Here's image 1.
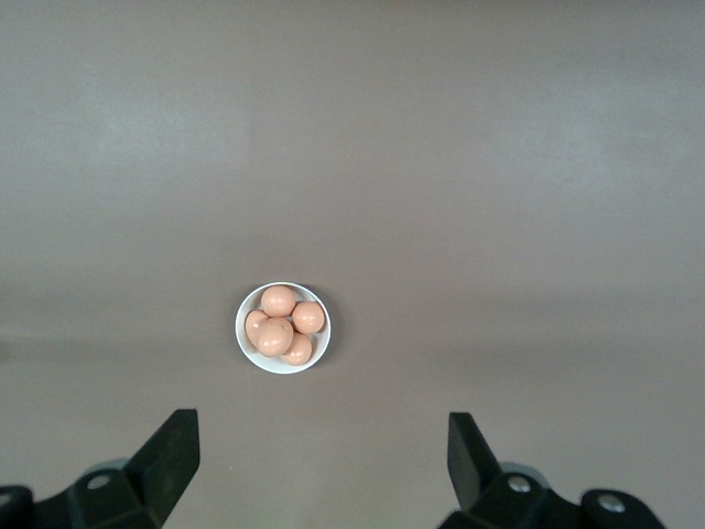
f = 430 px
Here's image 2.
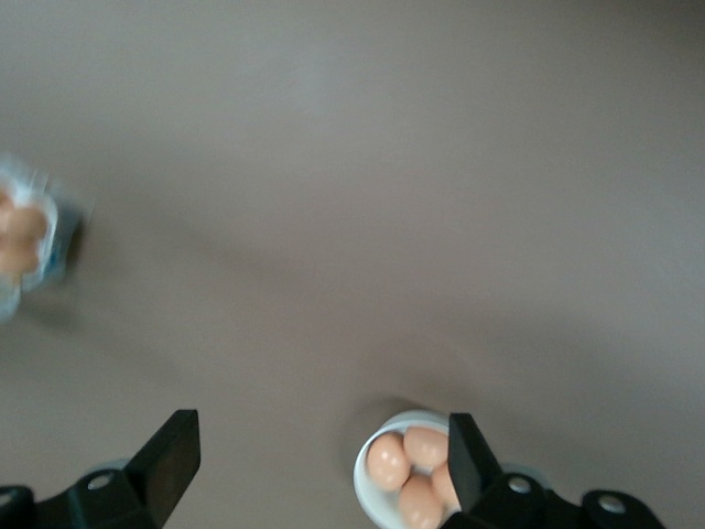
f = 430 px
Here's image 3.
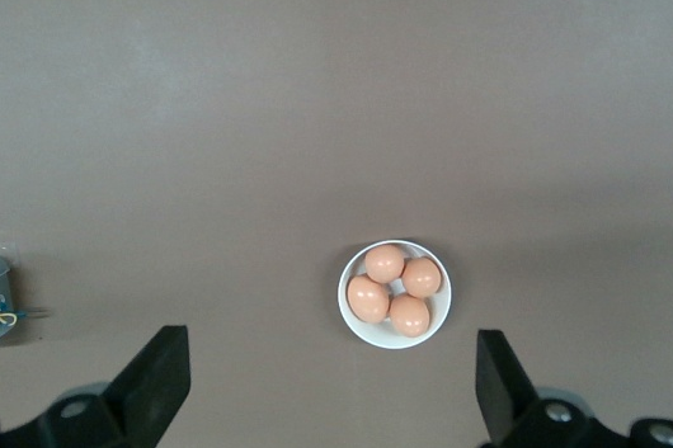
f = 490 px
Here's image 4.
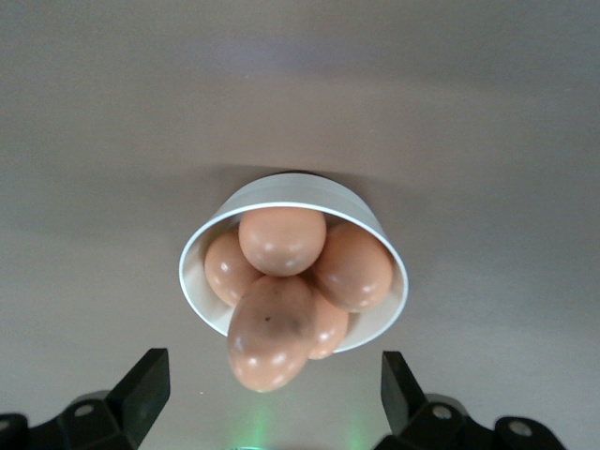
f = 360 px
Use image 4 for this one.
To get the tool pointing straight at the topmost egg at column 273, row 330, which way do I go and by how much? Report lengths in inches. Left: 0.1 inches and up: 0.6 inches.
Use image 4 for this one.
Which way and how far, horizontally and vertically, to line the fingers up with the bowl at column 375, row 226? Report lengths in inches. Right: 1.8 inches and up: 2.3 inches.
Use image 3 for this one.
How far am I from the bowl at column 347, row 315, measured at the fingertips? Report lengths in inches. 14.7 inches.
